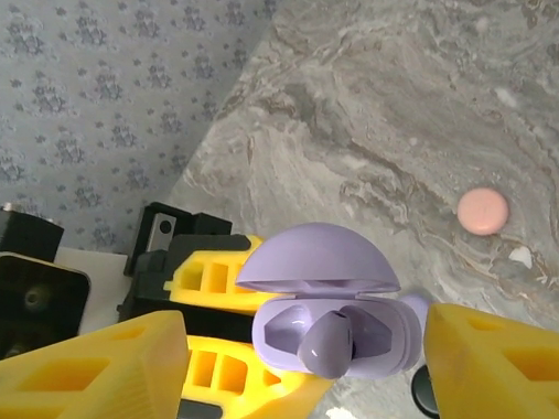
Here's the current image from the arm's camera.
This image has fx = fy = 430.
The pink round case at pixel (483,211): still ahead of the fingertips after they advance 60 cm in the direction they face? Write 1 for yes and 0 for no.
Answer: 0
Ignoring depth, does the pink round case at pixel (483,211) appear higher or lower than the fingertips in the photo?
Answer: Higher.
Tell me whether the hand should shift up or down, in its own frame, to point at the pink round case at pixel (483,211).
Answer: Down.
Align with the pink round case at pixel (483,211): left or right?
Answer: Right.
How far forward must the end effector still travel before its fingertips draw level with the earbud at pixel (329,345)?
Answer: 0.9 cm.
